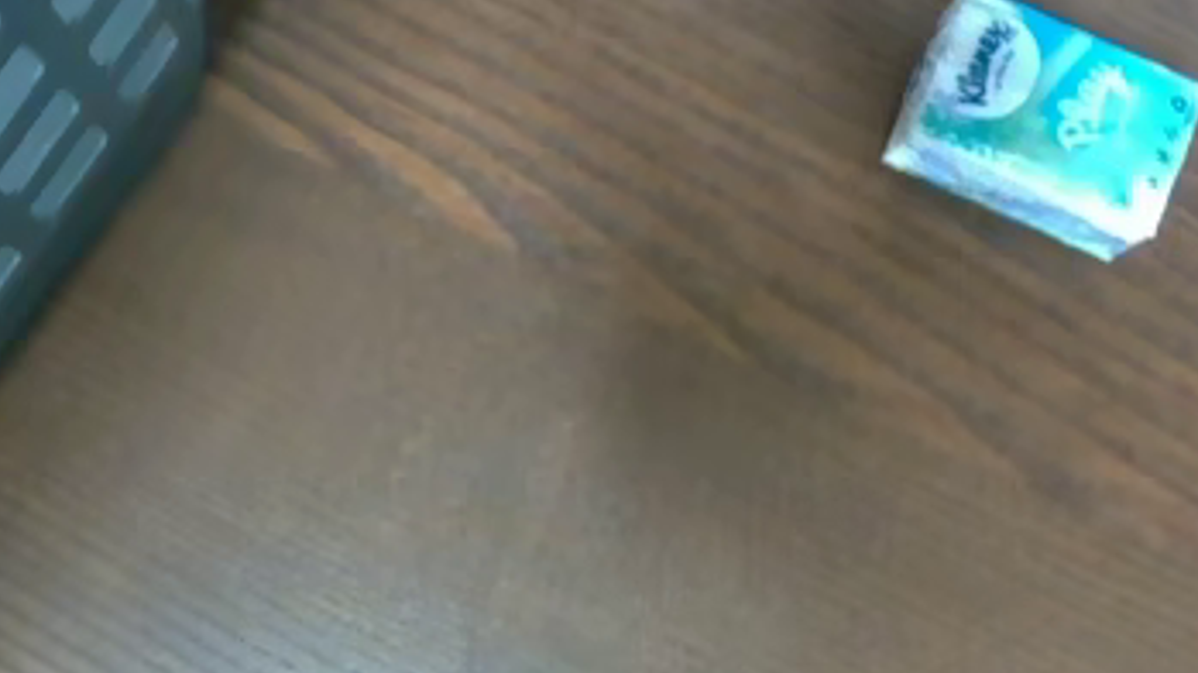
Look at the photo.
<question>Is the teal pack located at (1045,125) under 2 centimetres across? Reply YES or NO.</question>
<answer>NO.</answer>
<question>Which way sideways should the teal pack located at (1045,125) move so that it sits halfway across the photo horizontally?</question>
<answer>Left.</answer>
